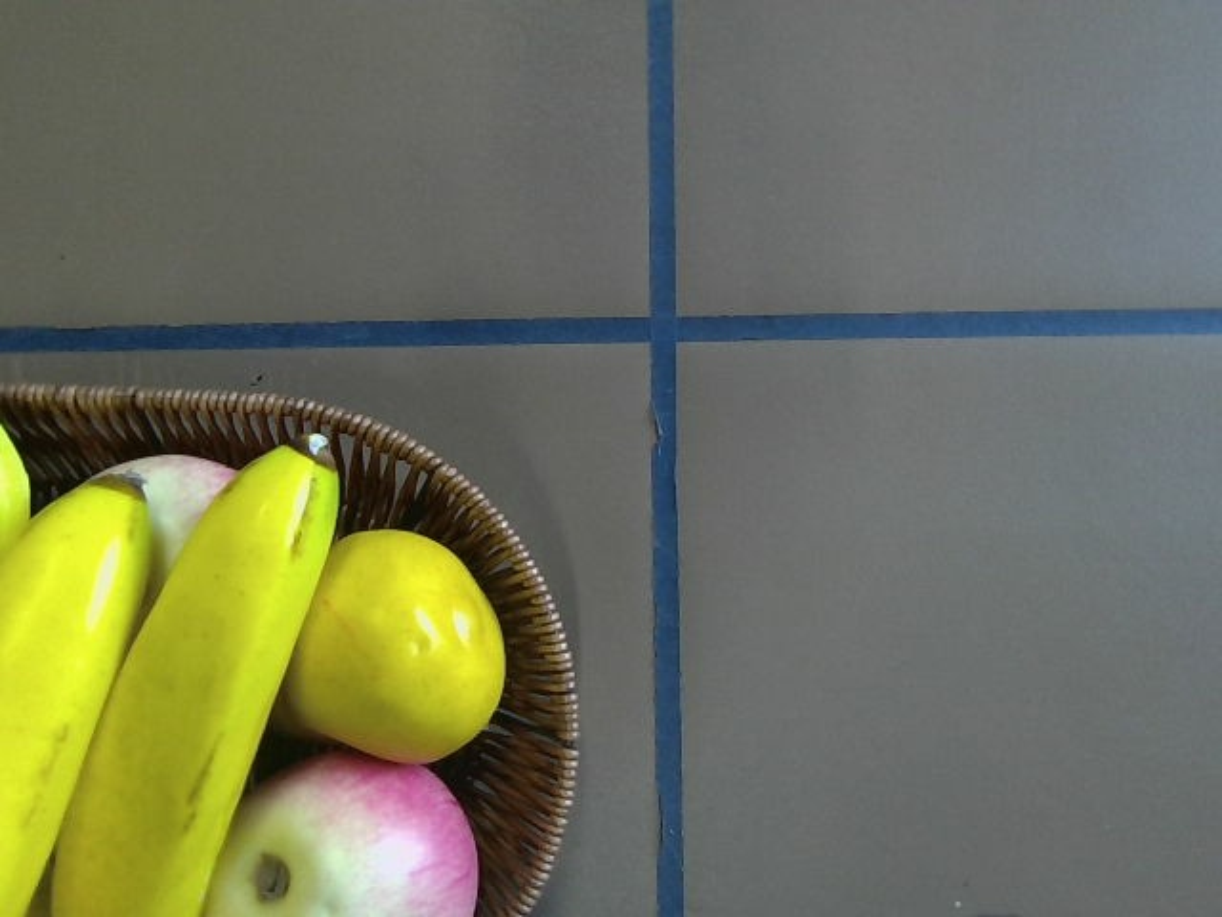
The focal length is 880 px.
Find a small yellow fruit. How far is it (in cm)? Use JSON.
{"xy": [396, 669], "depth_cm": 26.2}
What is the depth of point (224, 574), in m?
0.239
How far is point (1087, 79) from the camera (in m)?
0.348
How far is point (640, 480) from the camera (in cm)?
34.5
